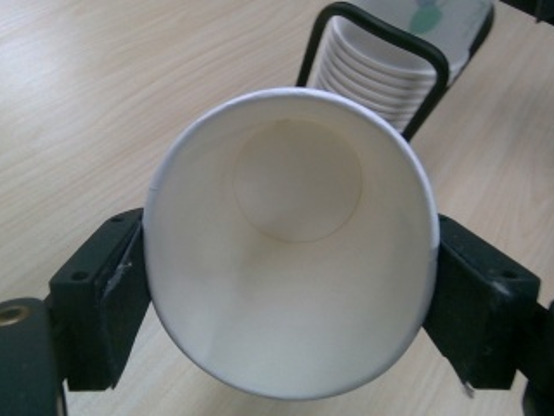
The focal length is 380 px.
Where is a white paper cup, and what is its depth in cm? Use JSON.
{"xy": [291, 217], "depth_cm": 12.7}
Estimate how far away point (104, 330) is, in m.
0.071
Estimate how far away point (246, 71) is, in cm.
33.8
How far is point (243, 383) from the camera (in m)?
0.088
